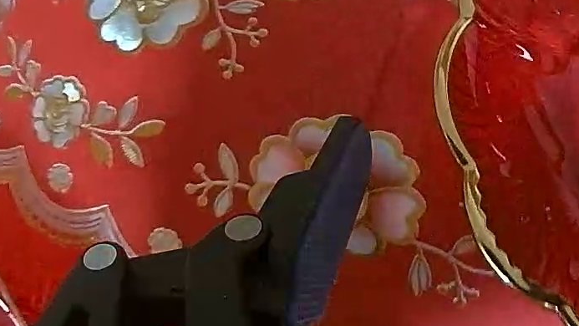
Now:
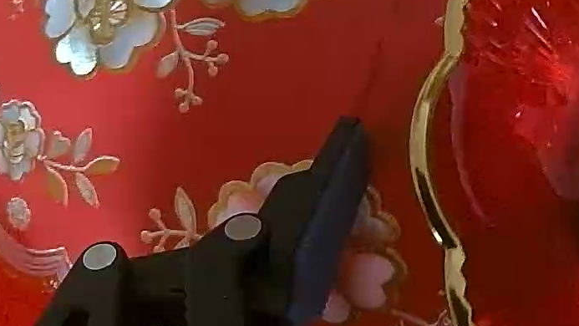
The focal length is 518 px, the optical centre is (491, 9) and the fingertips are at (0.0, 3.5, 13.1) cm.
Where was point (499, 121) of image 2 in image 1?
[504, 78]
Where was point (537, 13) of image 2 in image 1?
out of view
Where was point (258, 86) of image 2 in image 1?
[294, 56]
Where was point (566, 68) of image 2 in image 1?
[556, 37]
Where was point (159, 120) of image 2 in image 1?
[203, 87]
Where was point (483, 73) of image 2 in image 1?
[490, 38]
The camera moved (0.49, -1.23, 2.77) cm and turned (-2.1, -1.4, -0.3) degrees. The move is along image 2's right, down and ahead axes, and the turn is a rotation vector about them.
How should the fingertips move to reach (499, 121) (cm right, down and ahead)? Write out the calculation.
Same point in image 1: (504, 78)
Lens distortion: small
Corrected for the turn = (504, 78) rotated by (2.1, 1.4, 0.3) degrees = (516, 59)
Shift in y = 59 - 121 = -62 px
Pixels from centre = 59 - 9 = 50 px
Depth = (focal length * move down - pixels from centre * move ahead) / shift = (518 * (-1.23) - 50 * 2.77) / (-62) = (-637.14 - 138.5) / (-62) = -775.64 / (-62) = 12.5 cm
Right of the camera = (x - centre x) * depth / focal length = (499 - 491) * 12.5 / 518 = 0.2 cm
Down from the camera = (y - centre y) * depth / focal length = (121 - 9) * 12.5 / 518 = 2.7 cm
From the fingertips = (right, down, depth) - fingertips = (0.2, 2.7, 12.5) - (0.0, 3.5, 13.1) = (0.2, -0.8, -0.6) cm
Between the fingers? yes
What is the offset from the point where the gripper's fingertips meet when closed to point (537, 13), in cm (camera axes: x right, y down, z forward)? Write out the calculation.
Same point in image 1: out of view, so can't triangulate
Depth by eye ~ 12.7 cm
Right of the camera = (x - centre x) * depth / focal length = (537 - 491) * 12.7 / 518 = 1.1 cm
Down from the camera = (y - centre y) * depth / focal length = (13 - 9) * 12.7 / 518 = 0.1 cm
From the fingertips = (right, down, depth) - fingertips = (1.1, 0.1, 12.7) - (0.0, 3.5, 13.1) = (1.1, -3.4, -0.4) cm
Between the fingers? no
